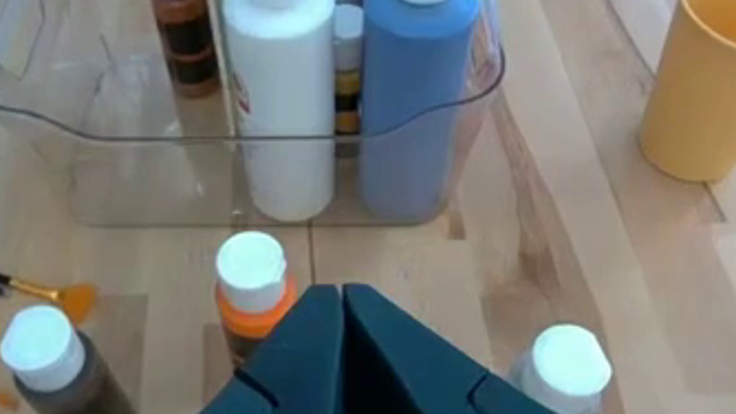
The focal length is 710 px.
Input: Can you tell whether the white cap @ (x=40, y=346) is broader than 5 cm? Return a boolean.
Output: false
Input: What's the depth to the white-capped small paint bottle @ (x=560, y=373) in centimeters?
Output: 24.3 cm
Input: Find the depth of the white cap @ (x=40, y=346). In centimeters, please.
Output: 26.1 cm
